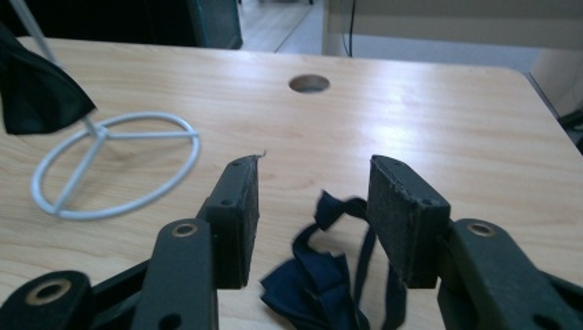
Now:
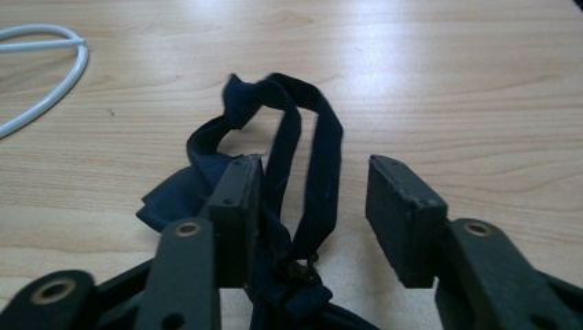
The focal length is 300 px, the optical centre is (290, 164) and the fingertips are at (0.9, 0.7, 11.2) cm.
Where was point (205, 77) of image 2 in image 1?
[293, 179]
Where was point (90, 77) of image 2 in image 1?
[202, 164]
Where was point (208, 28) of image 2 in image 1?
[292, 135]
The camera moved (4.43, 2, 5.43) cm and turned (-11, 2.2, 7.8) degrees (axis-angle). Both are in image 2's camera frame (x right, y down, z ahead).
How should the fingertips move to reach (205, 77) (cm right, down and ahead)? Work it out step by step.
In image 1: (293, 179)
Lens distortion: small
Corrected for the turn = (293, 179) rotated by (11, -2.2, -7.8) degrees = (280, 122)
Parallax in x = 280 - 205 = 75 px
Pixels from centre = 280 - 290 = -10 px
Depth = (focal length * move right - pixels from centre * move ahead) / parallax = (300 * 4.43 - (-10) * 5.43) / 75 = (1329 - (-54.3)) / 75 = 1383.3 / 75 = 18.4 cm
Right of the camera = (x - centre x) * depth / focal length = (205 - 290) * 18.4 / 300 = -5.2 cm
Down from the camera = (y - centre y) * depth / focal length = (77 - 164) * 18.4 / 300 = -5.3 cm
From the fingertips = (right, down, depth) - fingertips = (-5.2, -5.3, 18.4) - (0.9, 0.7, 11.2) = (-6.1, -6.0, 7.2) cm
Is that point where the fingertips would close? no
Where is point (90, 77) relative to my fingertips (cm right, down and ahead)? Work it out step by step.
In image 1: (202, 164)
Lens distortion: small
Corrected for the turn = (202, 164) rotated by (11, -2.2, -7.8) degrees = (185, 119)
Parallax in x = 185 - 90 = 95 px
Pixels from centre = 185 - 290 = -105 px
Depth = (focal length * move right - pixels from centre * move ahead) / parallax = (300 * 4.43 - (-105) * 5.43) / 95 = (1329 - (-570.15)) / 95 = 1899.15 / 95 = 20.0 cm
Right of the camera ≈ -13.5 cm
Down from the camera ≈ -5.9 cm
From the fingertips = (right, down, depth) - fingertips = (-13.5, -5.9, 20.0) - (0.9, 0.7, 11.2) = (-14.4, -6.6, 8.8) cm
Is that point where the fingertips would close? no
